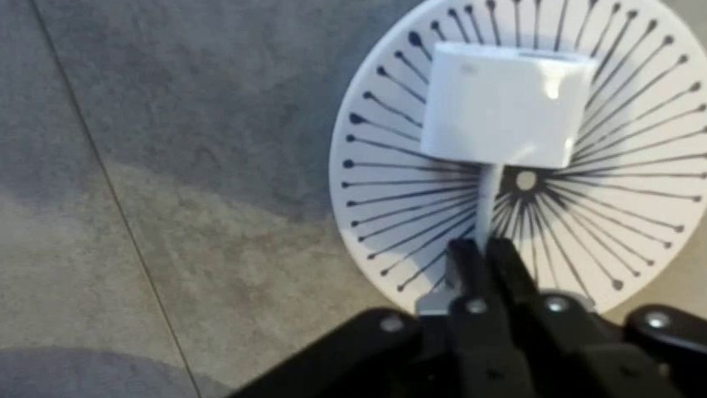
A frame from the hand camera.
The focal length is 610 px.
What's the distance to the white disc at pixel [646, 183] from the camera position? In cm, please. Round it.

approx. 16 centimetres

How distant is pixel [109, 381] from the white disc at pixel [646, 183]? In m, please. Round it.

approx. 0.17 metres

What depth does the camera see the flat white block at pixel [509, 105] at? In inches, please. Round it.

approx. 6 inches

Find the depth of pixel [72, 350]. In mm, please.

approx. 194 millimetres

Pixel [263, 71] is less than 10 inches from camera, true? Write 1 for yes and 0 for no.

1

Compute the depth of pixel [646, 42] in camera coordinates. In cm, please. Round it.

approx. 14 centimetres

